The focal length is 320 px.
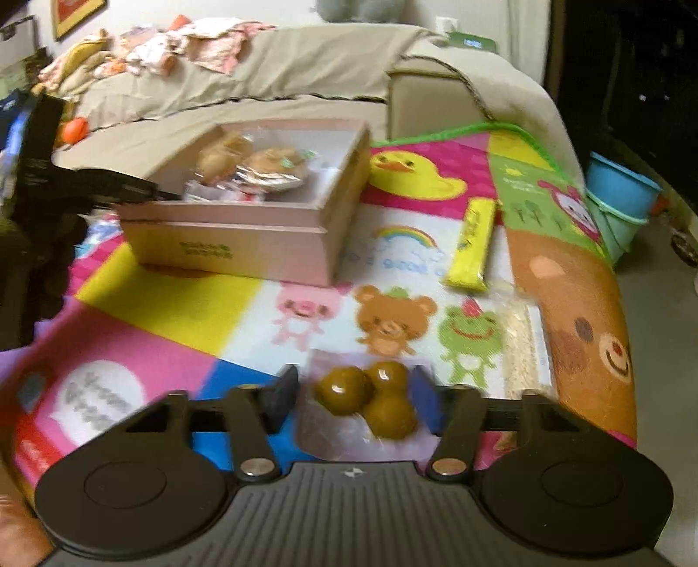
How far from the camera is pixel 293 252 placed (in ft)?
0.721

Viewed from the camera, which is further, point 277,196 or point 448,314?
point 277,196

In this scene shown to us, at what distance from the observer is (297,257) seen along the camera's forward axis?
0.222 m

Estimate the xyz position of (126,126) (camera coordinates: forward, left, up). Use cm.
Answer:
(102.9, 100.2, 74.3)

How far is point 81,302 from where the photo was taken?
0.750 feet

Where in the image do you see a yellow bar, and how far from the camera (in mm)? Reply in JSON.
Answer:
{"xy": [473, 244], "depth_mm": 250}

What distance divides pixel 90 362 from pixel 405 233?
0.939 feet

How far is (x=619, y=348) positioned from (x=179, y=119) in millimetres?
1275

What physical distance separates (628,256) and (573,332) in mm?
1413

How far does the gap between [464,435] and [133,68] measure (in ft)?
5.515

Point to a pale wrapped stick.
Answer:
(521, 344)

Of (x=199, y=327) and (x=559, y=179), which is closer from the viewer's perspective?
(x=199, y=327)

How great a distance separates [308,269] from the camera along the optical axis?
0.229 meters

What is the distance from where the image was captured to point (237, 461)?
0.188 ft

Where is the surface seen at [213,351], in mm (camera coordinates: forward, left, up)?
(200, 93, -38)

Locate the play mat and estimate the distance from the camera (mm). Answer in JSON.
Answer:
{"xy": [174, 301], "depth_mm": 231}

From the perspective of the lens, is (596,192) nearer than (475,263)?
No

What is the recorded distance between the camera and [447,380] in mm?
184

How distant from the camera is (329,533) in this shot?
0.133 feet

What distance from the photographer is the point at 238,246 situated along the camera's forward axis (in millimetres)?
225
